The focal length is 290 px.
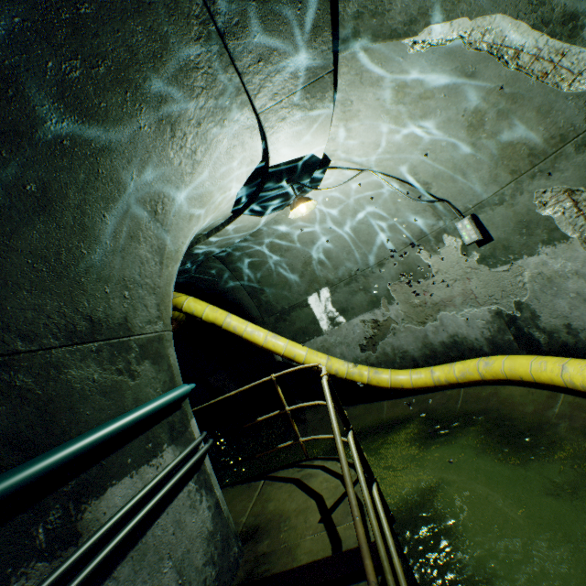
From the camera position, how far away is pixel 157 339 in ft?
9.18

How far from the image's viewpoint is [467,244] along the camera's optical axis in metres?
4.57

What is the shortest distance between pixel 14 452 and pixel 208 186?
2714mm

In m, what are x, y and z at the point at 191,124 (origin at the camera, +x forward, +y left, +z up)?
(2.53, 0.87, 1.46)

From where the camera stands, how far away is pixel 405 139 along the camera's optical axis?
13.0 feet

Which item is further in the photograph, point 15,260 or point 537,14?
point 537,14

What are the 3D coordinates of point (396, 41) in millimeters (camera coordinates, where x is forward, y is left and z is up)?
(2637, -927, 2262)

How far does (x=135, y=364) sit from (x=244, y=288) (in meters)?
4.83

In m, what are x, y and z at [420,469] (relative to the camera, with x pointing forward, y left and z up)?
(4.43, -1.93, -2.66)

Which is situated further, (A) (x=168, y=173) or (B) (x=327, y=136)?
(B) (x=327, y=136)

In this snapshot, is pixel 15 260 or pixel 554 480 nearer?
pixel 15 260

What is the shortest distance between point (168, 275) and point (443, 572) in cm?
399

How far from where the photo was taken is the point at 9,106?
146 cm

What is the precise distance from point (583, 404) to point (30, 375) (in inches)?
220

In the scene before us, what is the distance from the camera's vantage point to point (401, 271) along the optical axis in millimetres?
6055

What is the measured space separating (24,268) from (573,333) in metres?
5.71

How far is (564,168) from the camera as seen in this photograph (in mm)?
3008

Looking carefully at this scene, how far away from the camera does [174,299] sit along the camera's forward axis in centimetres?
653

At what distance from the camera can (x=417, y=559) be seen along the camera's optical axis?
2.93m

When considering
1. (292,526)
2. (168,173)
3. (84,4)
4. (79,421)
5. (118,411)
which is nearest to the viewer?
(84,4)

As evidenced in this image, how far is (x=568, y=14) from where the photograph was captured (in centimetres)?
207

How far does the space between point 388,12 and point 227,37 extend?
1.37 meters

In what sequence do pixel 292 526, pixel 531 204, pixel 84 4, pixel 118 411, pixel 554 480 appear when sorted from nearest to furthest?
pixel 84 4 < pixel 118 411 < pixel 292 526 < pixel 554 480 < pixel 531 204
